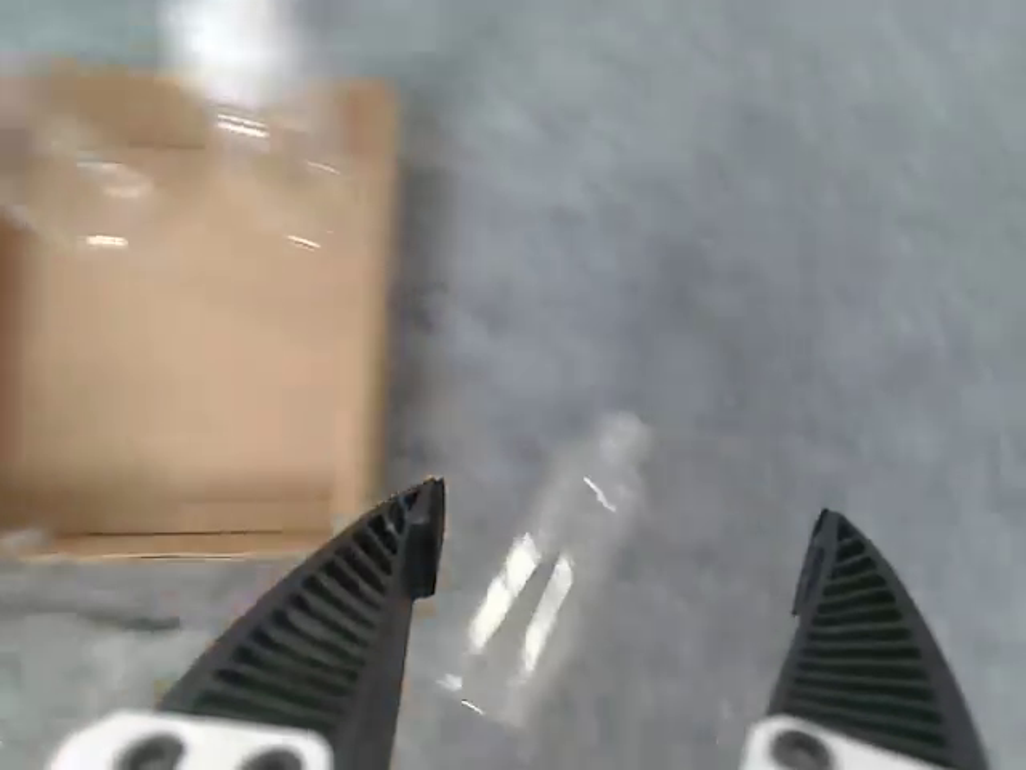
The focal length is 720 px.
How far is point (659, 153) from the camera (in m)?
0.293
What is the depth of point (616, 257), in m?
0.286
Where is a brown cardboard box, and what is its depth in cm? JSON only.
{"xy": [194, 380], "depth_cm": 27.3}
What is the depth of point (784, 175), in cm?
29.4
